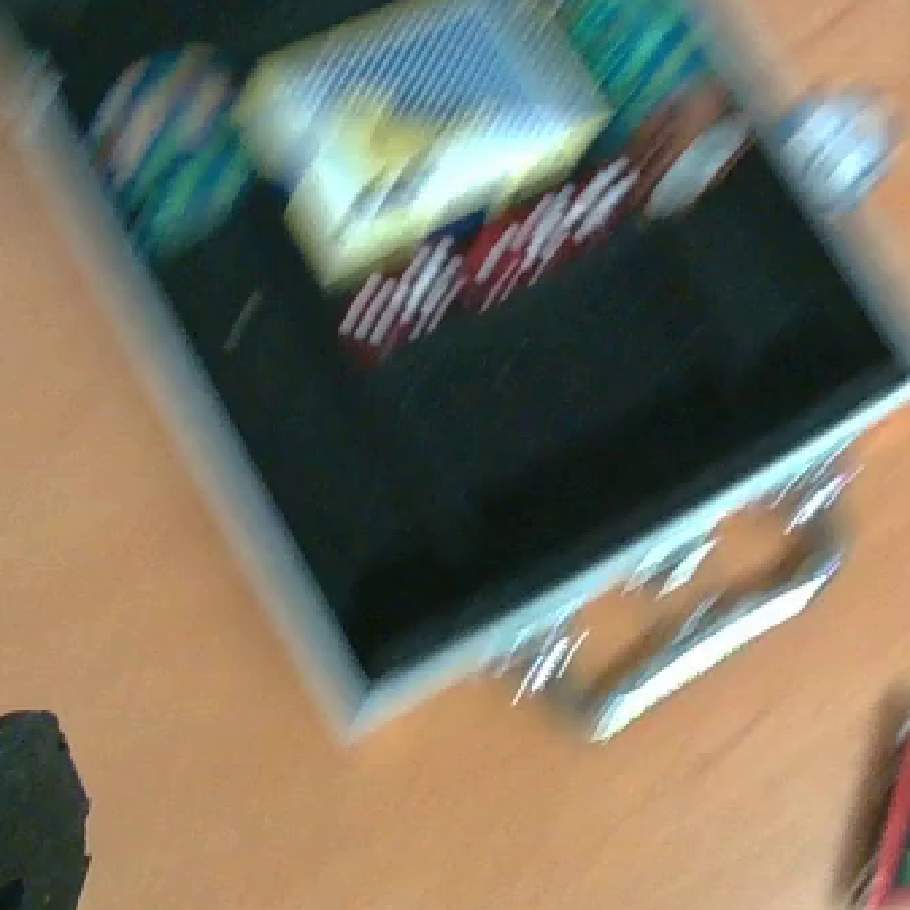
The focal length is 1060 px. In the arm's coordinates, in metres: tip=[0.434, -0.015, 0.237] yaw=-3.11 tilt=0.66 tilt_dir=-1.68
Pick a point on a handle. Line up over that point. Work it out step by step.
Handle: at (730, 622)
Going straight down, the gripper lands at: (494, 672)
Offset right in the picture ≈ 0.071 m
Offset up in the picture ≈ 0.014 m
Picture right, in the arm's axes = (cos(yaw), sin(yaw)) = (cos(-3.11), sin(-3.11)) = (-1.000, -0.032)
Picture up, in the arm's axes = (-sin(yaw), cos(yaw)) = (0.032, -1.000)
Move = offset right * picture right + offset up * picture up = 0.071 * (-1.000, -0.032) + 0.014 * (0.032, -1.000) = (-0.071, -0.016) m
New position = tip + move = (0.434, -0.015) + (-0.071, -0.016) = (0.363, -0.031) m
Length of the move = sqrt((-0.071)^2 + (-0.016)^2) = 0.073 m
Lined up before moving (within 0.02 m)? 0.073 >= 0.02, so no
